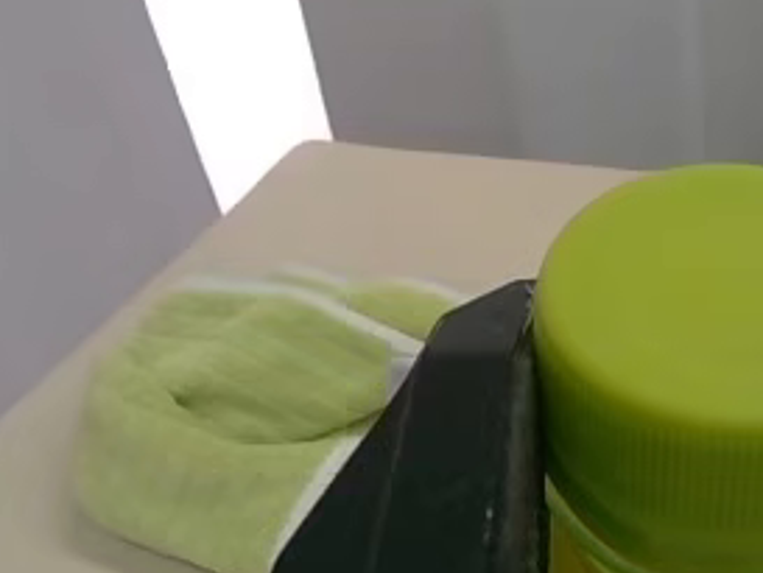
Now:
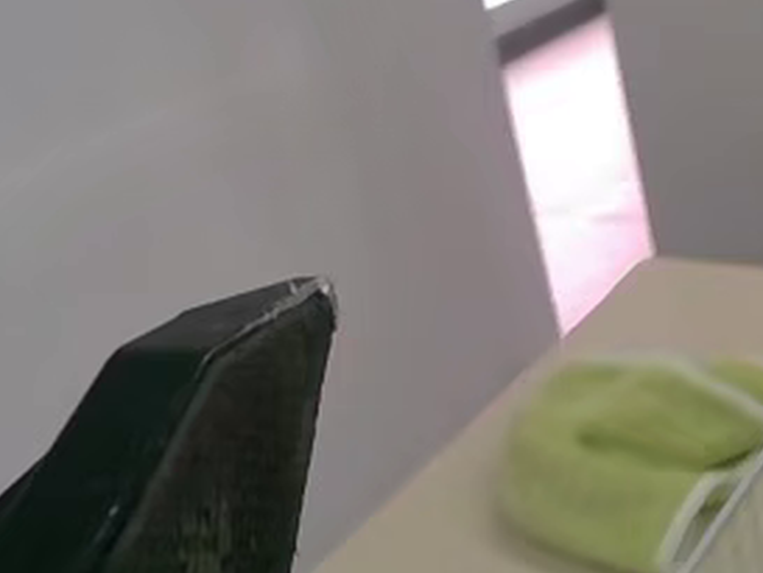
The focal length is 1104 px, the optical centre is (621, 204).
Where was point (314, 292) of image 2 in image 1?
on the gripper
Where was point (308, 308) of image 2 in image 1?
on the gripper
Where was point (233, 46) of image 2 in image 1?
out of view
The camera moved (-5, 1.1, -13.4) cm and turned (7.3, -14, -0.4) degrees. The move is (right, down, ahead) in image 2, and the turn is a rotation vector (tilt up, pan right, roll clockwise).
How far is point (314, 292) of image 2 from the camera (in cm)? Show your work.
In image 1: it moves with the camera, so can't triangulate
Estimated depth ≈ 9.7 cm
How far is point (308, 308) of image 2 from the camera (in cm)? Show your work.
In image 1: it moves with the camera, so can't triangulate
Estimated depth ≈ 9.4 cm
